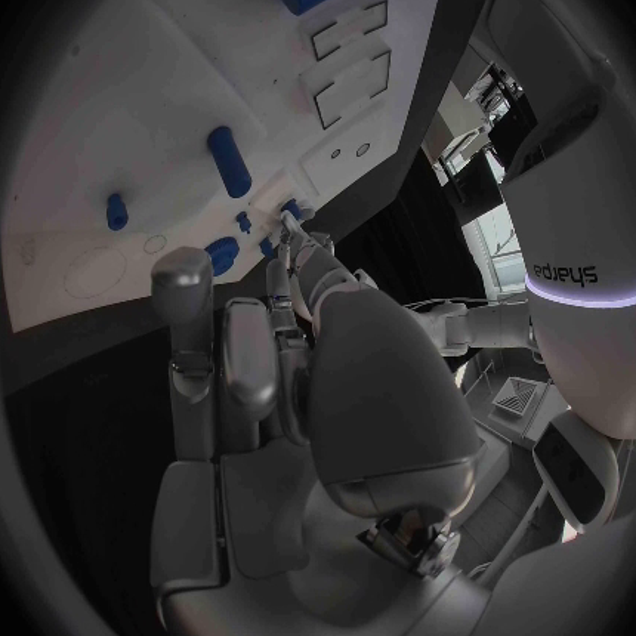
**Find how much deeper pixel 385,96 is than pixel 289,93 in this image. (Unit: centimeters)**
4.6

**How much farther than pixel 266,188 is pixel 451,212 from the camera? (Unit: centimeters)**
104.5

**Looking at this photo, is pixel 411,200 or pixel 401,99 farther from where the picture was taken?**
pixel 411,200

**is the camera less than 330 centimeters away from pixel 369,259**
Yes.

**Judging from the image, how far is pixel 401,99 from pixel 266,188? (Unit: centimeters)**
18.3

